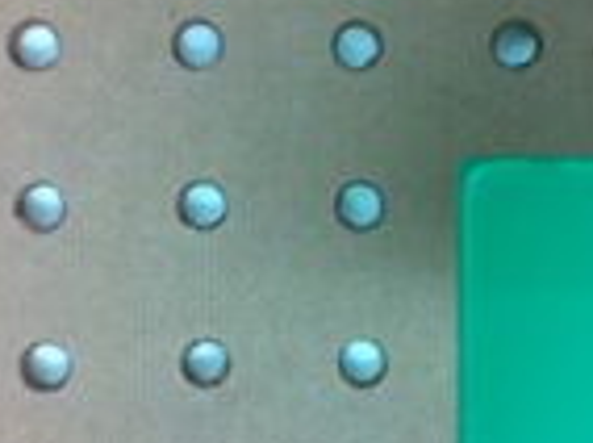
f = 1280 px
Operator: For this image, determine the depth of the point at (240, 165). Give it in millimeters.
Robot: Close to 205 mm.
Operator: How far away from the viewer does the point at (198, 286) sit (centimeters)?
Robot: I'd estimate 20.7 cm.
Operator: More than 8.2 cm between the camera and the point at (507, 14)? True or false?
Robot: True
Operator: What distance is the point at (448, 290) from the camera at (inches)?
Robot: Around 8.0 in.
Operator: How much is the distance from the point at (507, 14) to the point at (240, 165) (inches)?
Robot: Around 1.9 in, point to point.
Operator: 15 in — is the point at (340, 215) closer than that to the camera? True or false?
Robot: True
